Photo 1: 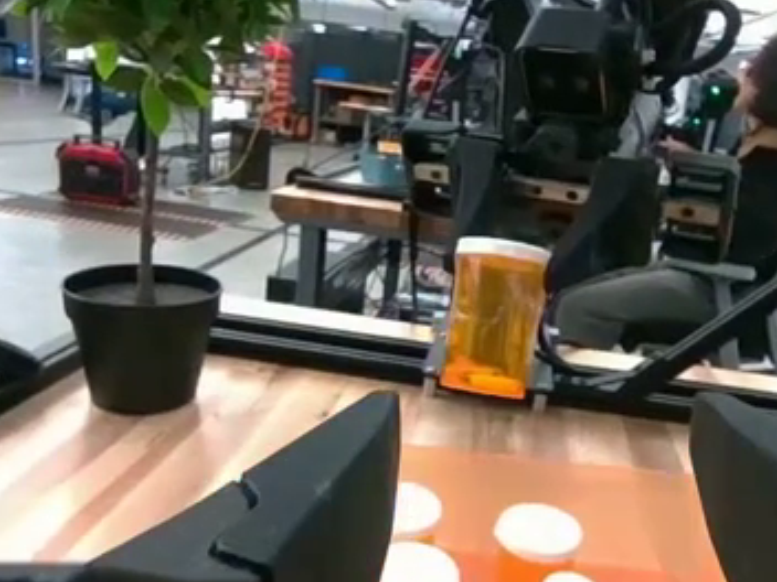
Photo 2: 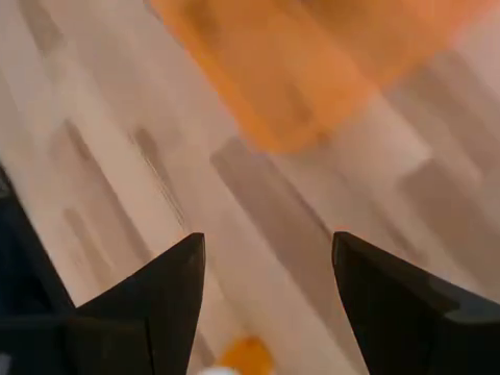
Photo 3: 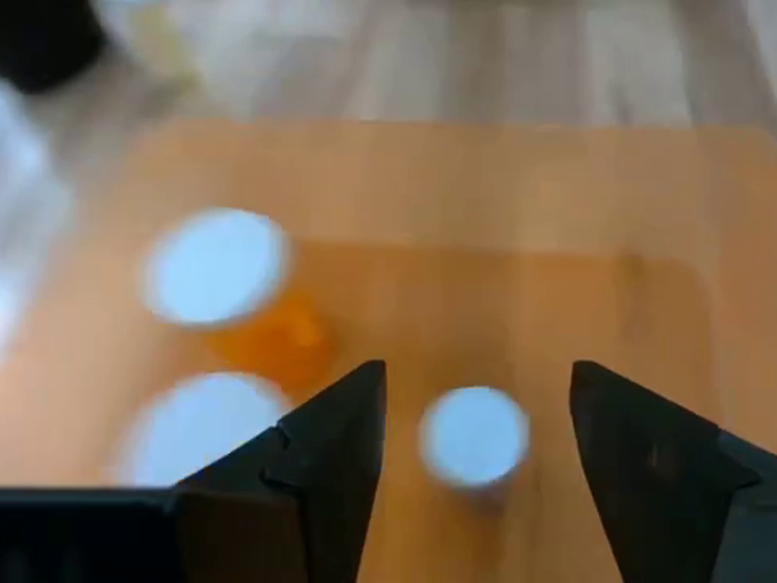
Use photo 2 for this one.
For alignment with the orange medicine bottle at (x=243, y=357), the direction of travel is left.
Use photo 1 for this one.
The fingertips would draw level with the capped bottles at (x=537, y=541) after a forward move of 8.4in.
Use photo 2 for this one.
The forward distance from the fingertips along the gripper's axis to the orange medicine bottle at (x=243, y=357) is 3.9in.
